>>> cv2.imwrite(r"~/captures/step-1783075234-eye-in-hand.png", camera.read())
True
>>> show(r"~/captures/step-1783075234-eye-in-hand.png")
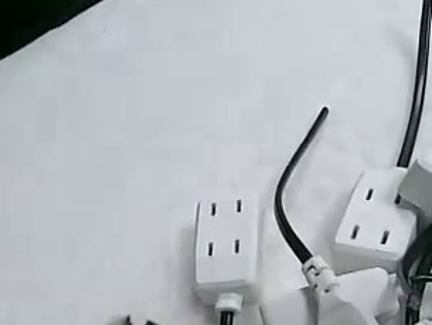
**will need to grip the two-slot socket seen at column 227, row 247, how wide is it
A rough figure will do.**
around 3 cm

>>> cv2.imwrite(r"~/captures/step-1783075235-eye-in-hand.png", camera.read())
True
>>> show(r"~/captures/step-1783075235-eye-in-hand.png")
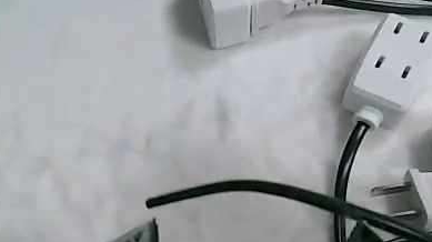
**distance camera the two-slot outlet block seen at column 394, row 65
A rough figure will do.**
around 22 cm

